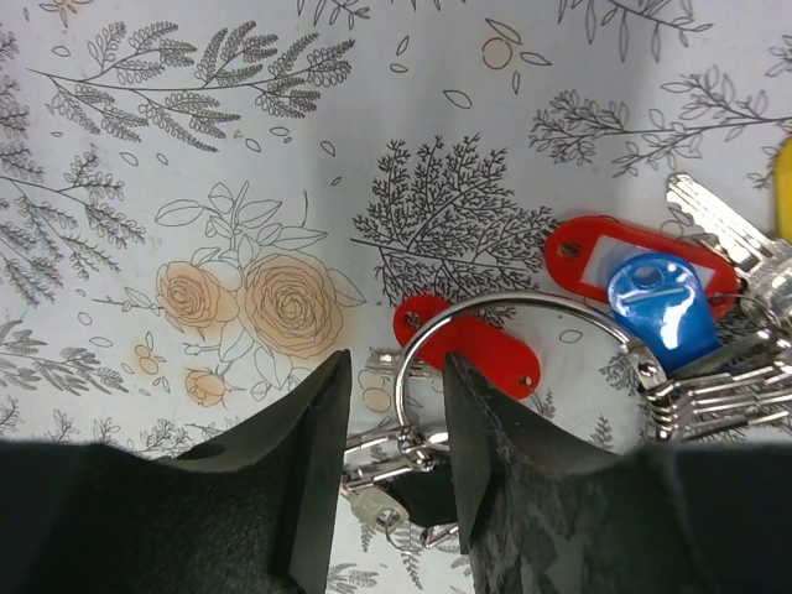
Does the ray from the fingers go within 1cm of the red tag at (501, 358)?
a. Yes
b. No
b.
